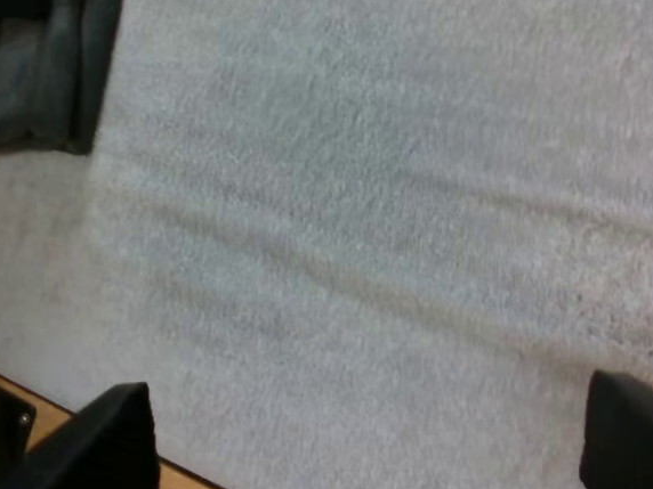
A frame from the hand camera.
**Compare point (240, 42) with point (292, 342): which one is closer to the camera? Tell me briefly.**
Going with point (292, 342).

**Estimate the camera's range to point (337, 18). Measure in meters. Tell me briefly.**
That's 0.445 meters.

**Please compare point (565, 41) and point (304, 89) and say which is nearer to the camera. Tell me briefly.**
Going with point (565, 41).

**At what distance from the camera does point (551, 430) appear in meters? Tell me briefly.**
Maybe 0.338 meters.

